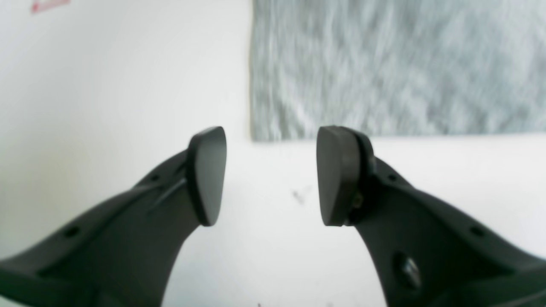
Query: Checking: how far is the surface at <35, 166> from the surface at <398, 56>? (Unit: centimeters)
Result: Somewhere around 39.3 cm.
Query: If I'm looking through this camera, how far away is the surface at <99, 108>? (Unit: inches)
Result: Estimated at 9.9 in.
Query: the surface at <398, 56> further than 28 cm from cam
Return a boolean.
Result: false
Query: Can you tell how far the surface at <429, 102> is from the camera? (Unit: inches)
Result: I'd say 7.6 in.
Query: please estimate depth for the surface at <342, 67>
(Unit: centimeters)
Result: Roughly 21.1 cm.
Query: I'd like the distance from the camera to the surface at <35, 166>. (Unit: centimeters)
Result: The depth is 25.3 cm.
